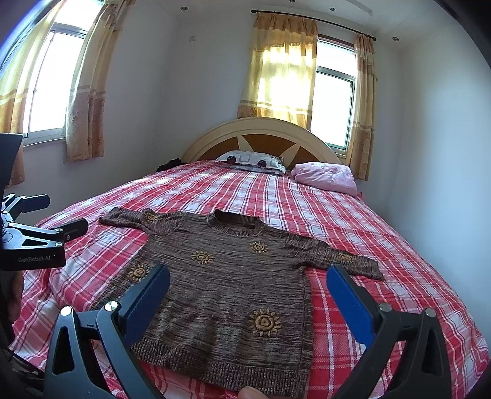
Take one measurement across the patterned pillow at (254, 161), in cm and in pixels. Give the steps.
Actual size ≈ 59.3 cm
Edges: (218, 157), (283, 165)
Size in pixels = √((283 - 218)² + (165 - 157)²) = 65 px
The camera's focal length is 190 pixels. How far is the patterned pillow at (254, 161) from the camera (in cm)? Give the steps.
Distance = focal length · actual size / size in pixels = 190 · 59.3 / 65 = 173.3 cm
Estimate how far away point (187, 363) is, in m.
0.19
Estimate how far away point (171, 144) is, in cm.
208.9
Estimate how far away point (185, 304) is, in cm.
29.0
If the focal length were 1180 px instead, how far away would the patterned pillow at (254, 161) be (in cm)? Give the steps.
Distance = focal length · actual size / size in pixels = 1180 · 59.3 / 65 = 1076.5 cm
